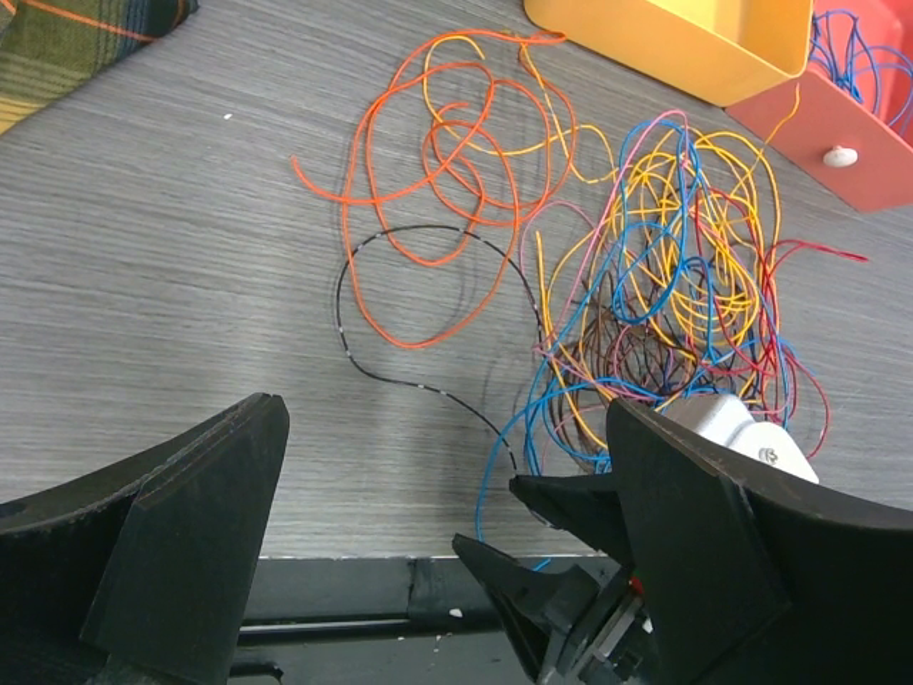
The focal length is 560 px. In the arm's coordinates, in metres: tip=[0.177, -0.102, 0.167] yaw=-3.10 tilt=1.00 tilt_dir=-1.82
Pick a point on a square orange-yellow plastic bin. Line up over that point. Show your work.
Square orange-yellow plastic bin: at (723, 50)
Going straight down, the gripper lands at: (325, 397)
Error right in the image: about 0.227 m
Error up in the image: about 0.210 m
Image right, in the arm's axes = (cos(yaw), sin(yaw)) = (cos(-3.10), sin(-3.10)) = (-0.999, -0.042)
Image up, in the arm's axes = (-sin(yaw), cos(yaw)) = (0.042, -0.999)
Move = error right * image right + error up * image up = 0.227 * (-0.999, -0.042) + 0.210 * (0.042, -0.999) = (-0.218, -0.219) m
New position = tip + move = (0.177, -0.102) + (-0.218, -0.219) = (-0.041, -0.321) m
Distance to move = sqrt((-0.218)^2 + (-0.219)^2) = 0.309 m
Already lined up (within 0.02 m)? 0.309 >= 0.02, so no
